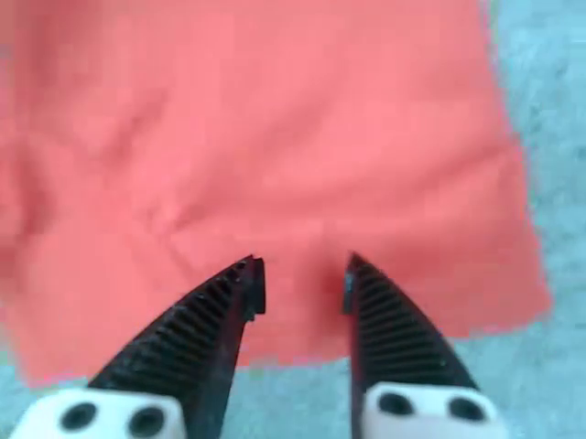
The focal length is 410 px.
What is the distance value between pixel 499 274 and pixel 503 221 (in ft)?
0.085

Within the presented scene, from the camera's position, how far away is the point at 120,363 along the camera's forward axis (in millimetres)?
88

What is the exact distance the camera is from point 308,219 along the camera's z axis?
0.159 m

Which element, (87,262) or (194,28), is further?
(87,262)

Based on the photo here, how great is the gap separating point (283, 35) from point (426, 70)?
1.95 inches

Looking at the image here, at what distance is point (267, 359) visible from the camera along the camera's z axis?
0.635 ft

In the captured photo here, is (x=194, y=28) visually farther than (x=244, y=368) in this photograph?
No

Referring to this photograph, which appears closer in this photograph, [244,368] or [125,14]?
[125,14]

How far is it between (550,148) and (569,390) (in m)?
0.131

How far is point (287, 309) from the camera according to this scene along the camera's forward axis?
0.178 metres

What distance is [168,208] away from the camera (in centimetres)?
16.1

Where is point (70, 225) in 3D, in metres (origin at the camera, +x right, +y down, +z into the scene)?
(-0.088, 0.004, 0.169)

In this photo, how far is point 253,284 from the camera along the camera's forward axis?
124mm

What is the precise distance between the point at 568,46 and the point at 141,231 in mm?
168

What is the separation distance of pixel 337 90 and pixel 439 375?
0.319ft

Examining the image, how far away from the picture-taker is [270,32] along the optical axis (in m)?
0.137

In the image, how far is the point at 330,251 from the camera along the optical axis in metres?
0.163

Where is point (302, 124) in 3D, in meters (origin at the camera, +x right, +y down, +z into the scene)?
(0.005, -0.032, 0.149)

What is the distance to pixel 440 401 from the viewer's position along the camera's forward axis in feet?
0.249

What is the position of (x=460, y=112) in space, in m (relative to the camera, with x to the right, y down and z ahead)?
(0.060, -0.036, 0.146)

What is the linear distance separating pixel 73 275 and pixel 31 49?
0.293ft
